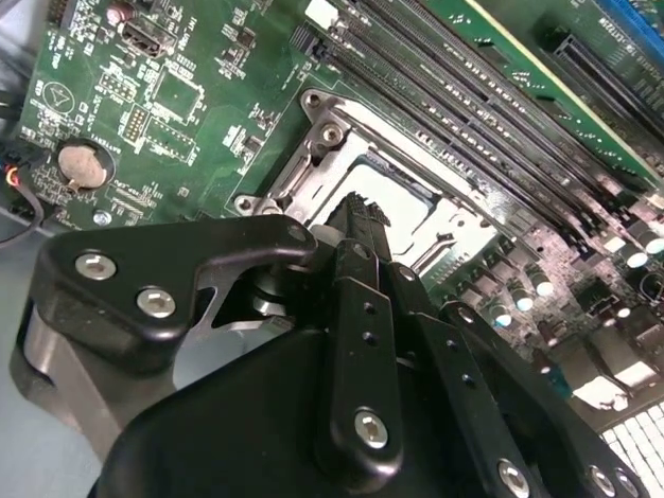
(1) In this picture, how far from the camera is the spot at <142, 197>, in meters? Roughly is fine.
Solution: It's about 0.19 m away.
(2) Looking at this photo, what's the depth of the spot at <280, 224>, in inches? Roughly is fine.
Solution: Approximately 4 in.
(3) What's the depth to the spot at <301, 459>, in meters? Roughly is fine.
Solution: Around 0.06 m.
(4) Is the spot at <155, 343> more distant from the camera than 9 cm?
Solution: Nope.
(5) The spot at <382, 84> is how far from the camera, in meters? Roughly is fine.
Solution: Estimated at 0.16 m.
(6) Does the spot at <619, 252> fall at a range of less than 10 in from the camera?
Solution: Yep.
